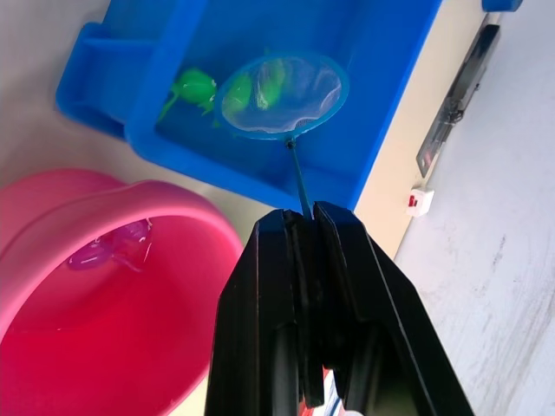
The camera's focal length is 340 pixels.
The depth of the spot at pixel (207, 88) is 20.6cm.
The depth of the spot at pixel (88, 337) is 17.2cm.
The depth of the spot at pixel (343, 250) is 6.6cm.
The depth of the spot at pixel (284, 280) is 6.2cm.
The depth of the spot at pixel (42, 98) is 16.2cm.
